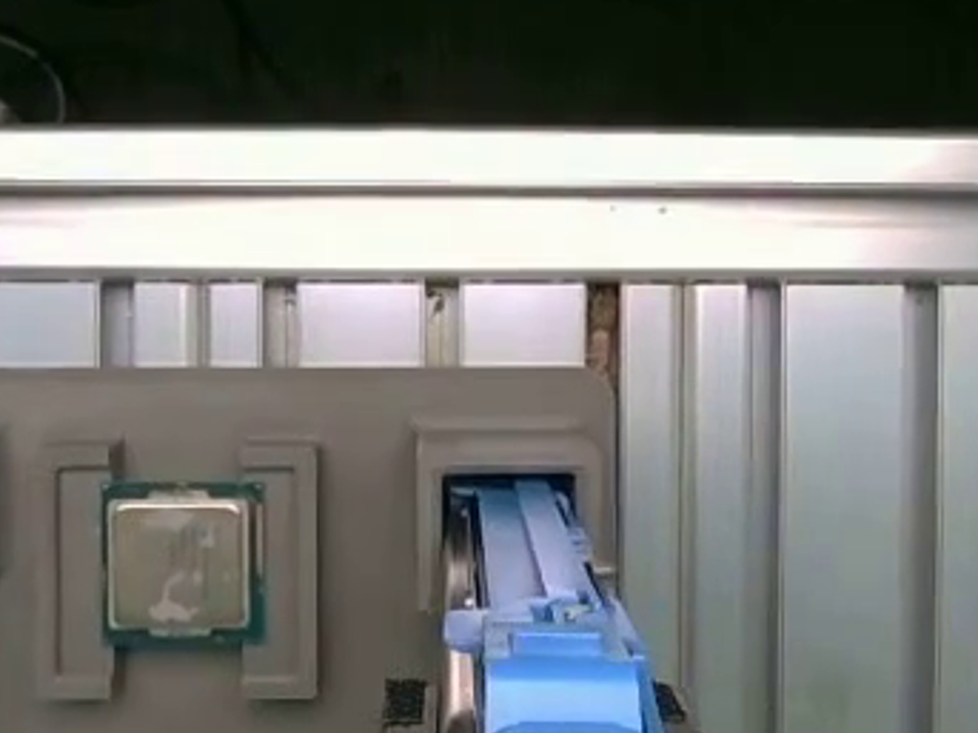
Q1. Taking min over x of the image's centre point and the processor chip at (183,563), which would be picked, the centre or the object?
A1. the object

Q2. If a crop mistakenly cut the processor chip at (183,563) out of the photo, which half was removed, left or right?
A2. left

